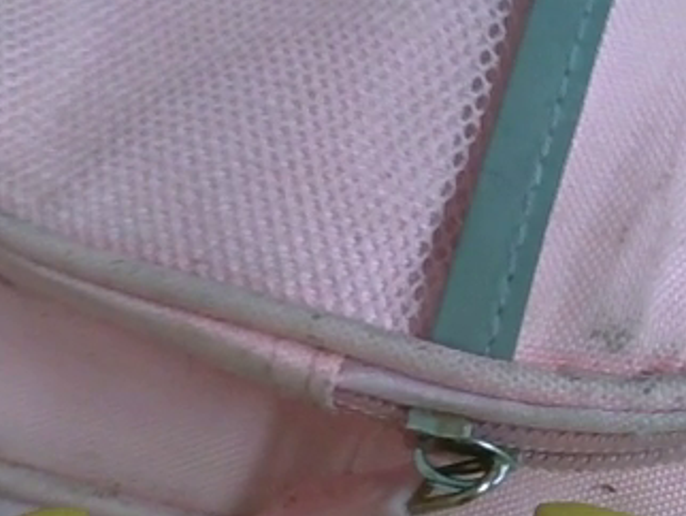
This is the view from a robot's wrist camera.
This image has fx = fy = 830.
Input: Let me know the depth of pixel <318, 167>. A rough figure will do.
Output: 0.10 m or so.
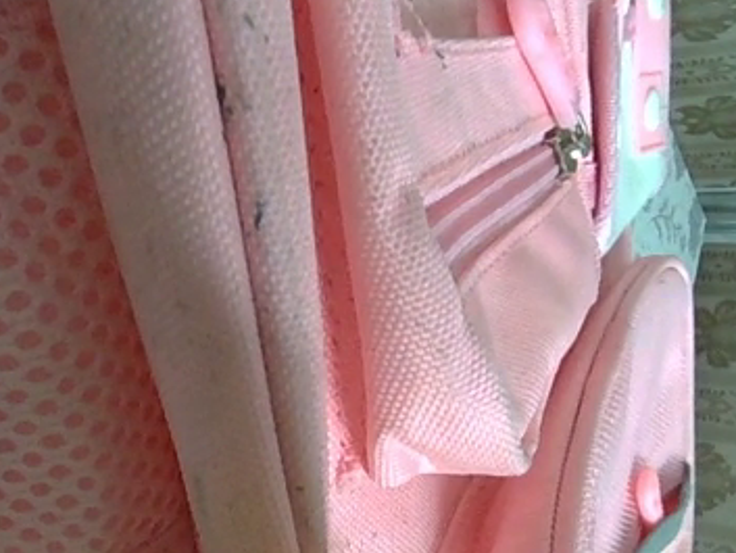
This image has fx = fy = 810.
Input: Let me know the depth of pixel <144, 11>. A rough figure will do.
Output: 0.06 m or so.
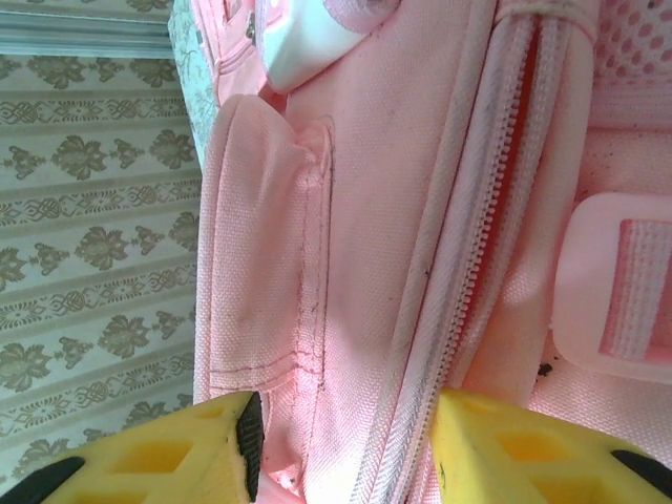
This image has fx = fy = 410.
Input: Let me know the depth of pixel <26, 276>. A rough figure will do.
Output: 0.57 m or so.
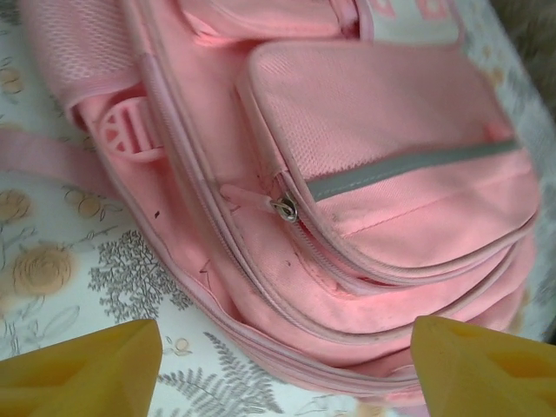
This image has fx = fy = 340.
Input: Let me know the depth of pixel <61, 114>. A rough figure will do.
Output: 0.21 m or so.
